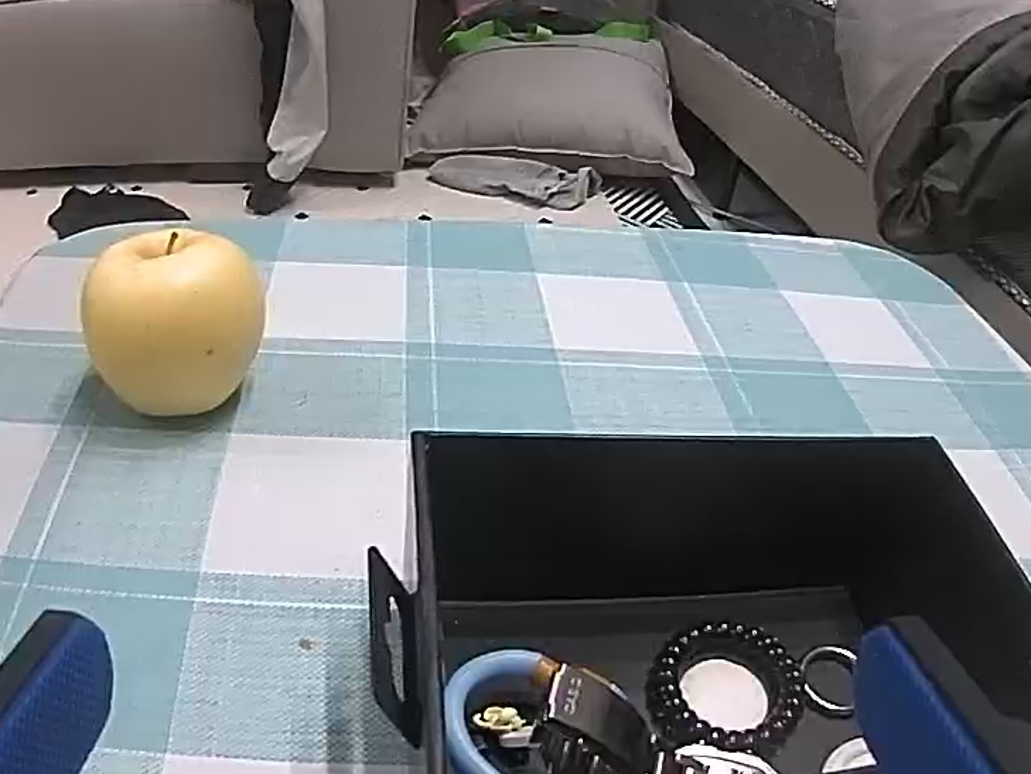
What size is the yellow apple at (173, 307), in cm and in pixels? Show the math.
True size ≈ 7.4 cm
Opposite edges: (173, 228), (173, 415)
Apparent size = 415 − 228 = 187 px
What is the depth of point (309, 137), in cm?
126.3
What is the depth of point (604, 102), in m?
1.429
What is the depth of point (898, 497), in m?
0.272
